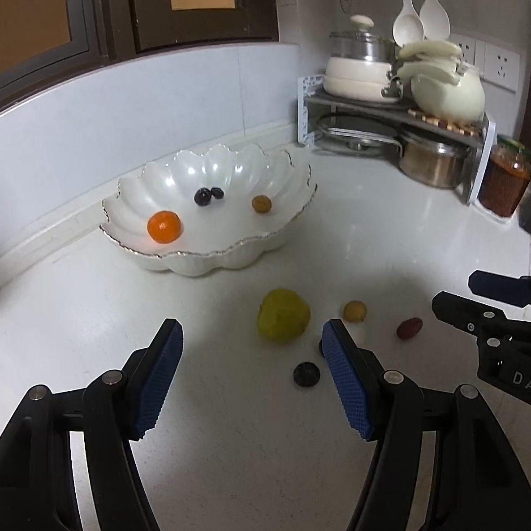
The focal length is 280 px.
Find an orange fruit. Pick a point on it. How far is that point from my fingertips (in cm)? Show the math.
Where the fingertips would meet: pixel (251, 324), depth: about 13.1 cm
Orange fruit: pixel (164, 228), depth: about 33.4 cm
Forward = object depth - fingertip depth = 33.4 - 13.1 = 20.3 cm
Right of the fingertips: about -11.0 cm
Down from the fingertips: about -6.4 cm
Straight-line distance = sqrt(forward^2 + right^2 + down^2) = sqrt(20.3^2 + (-11.0)^2 + (-6.4)^2) = 24.0 cm
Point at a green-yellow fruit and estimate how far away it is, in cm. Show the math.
Pixel: (283, 315)
Opposite edges: (277, 340), (291, 290)
Apparent size = sqrt((291 - 277)^2 + (340 - 290)^2) = 52 px
Actual size: about 4.3 cm
Distance = focal length * actual size / apparent size = 280 * 4.3 / 52 = 23.2 cm
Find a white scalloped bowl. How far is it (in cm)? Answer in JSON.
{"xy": [224, 234], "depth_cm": 35.7}
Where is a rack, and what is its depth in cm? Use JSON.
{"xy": [311, 92], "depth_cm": 50.9}
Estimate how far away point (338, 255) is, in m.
0.322
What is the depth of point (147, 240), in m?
0.346
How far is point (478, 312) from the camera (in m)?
0.108
